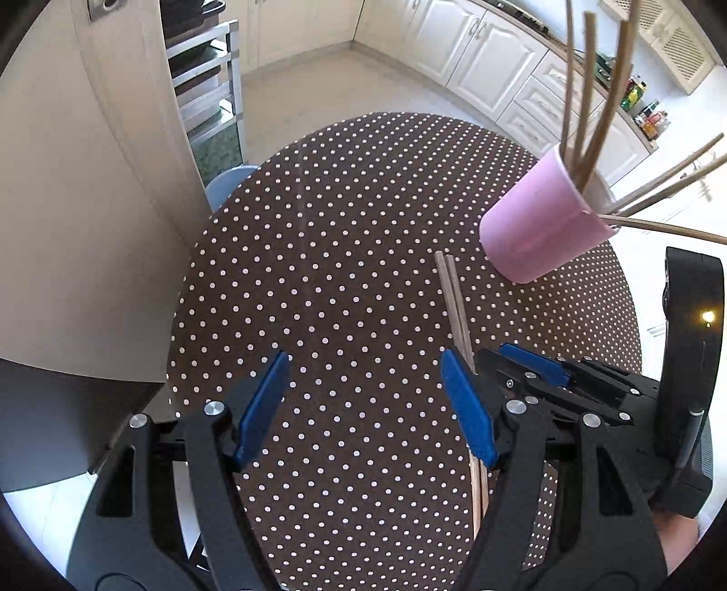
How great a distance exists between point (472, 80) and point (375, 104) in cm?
66.7

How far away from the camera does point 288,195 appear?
0.202 m

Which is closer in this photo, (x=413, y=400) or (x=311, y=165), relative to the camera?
(x=413, y=400)

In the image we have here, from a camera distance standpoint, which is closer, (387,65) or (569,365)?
(569,365)

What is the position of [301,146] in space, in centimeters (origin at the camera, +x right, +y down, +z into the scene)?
(-5.6, -11.8, 22.3)

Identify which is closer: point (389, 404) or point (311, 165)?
point (389, 404)

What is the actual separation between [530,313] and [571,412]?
16.4cm

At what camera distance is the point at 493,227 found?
0.216m

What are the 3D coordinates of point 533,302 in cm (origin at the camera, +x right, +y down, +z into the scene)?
(15.4, 2.0, 22.5)

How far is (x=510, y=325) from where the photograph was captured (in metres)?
0.211

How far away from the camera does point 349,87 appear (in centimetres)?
129.4

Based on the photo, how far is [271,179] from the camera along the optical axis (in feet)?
0.668

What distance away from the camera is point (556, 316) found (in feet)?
0.747

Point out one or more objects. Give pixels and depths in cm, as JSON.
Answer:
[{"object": "metal rack", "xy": [214, 91], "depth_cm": 53.5}, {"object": "blue chair", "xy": [227, 182], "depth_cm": 69.1}]

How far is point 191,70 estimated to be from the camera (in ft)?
1.354

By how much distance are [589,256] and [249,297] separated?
38.3 centimetres

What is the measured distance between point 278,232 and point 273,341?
0.250 feet

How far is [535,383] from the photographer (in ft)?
0.325
